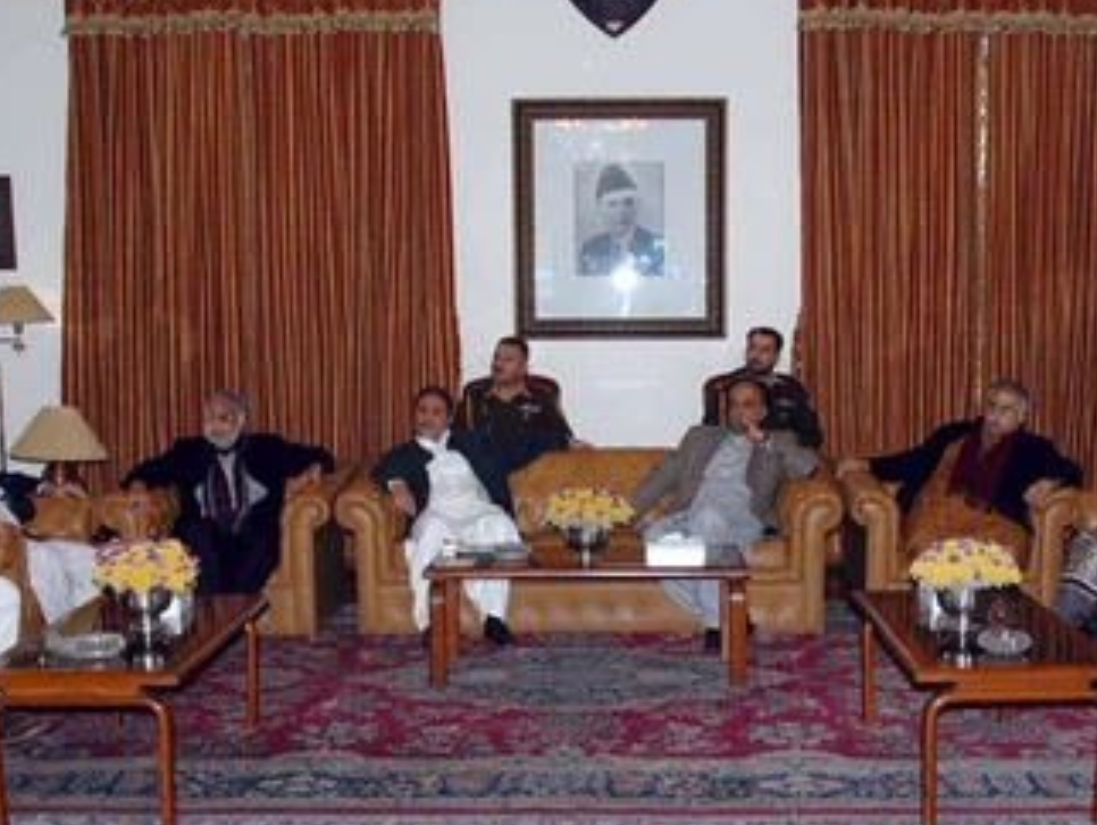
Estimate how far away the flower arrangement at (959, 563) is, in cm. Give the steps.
Edge pixels: (909, 568), (1019, 564)
Real size ≈ 38.2 cm
Size in the image = √((1019 - 909)² + (568 - 564)²) = 110 px
Focal length ≈ 1600 px
Distance = focal length · real size / size in the image = 1600 · 38.2 / 110 = 555.6 cm
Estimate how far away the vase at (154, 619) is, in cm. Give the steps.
Edge pixels: (151, 586), (151, 653)
Real size ≈ 24.0 cm
Size in the image = 653 - 586 = 67 px
Distance = focal length · real size / size in the image = 1600 · 24.0 / 67 = 573.1 cm
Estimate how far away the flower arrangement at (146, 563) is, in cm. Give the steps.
Edge pixels: (93, 570), (198, 568)
Real size ≈ 37.7 cm
Size in the image = √((198 - 93)² + (570 - 568)²) = 105 px
Distance = focal length · real size / size in the image = 1600 · 37.7 / 105 = 574.5 cm
